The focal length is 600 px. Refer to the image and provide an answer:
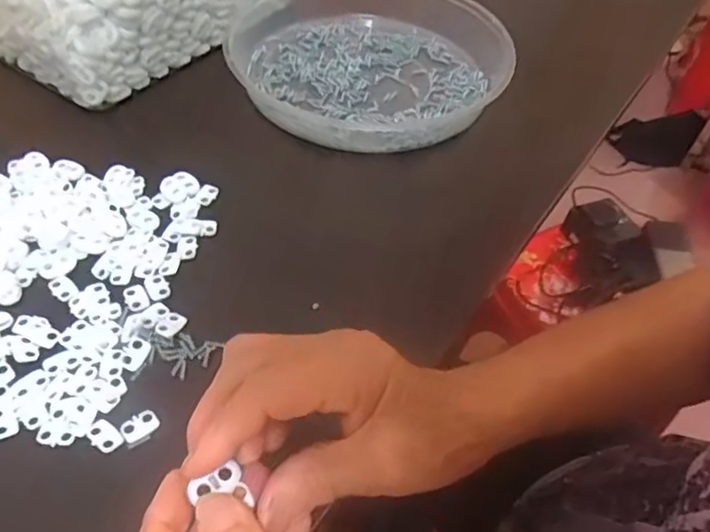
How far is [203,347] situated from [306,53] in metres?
0.320

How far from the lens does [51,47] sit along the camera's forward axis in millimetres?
442

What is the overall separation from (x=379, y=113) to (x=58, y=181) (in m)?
0.246

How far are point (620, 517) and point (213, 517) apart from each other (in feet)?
0.757

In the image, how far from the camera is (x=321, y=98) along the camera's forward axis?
1.646 ft

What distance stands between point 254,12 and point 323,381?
443mm

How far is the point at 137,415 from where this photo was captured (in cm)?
30.6

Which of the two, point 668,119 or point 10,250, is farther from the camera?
point 668,119

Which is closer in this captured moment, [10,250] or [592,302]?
[10,250]

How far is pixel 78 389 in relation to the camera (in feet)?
1.024

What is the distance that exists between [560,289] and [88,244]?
627mm

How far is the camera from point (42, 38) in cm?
44.0

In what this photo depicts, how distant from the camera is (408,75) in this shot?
1.747 ft

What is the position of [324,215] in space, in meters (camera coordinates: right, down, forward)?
(-0.022, -0.036, 0.441)

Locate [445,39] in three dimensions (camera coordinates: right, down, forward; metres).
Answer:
(0.084, -0.211, 0.573)

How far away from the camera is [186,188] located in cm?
41.6

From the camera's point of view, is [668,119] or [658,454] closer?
[658,454]

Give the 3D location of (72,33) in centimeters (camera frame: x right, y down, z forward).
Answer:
(-20.4, -16.7, 43.8)

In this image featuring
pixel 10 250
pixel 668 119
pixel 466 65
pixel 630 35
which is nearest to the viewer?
pixel 10 250

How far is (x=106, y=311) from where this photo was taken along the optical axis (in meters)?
0.348

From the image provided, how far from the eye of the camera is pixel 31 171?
414mm

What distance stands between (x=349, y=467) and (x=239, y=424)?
0.046 m

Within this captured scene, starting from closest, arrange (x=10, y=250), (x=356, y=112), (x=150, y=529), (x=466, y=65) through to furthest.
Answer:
(x=150, y=529) < (x=10, y=250) < (x=356, y=112) < (x=466, y=65)
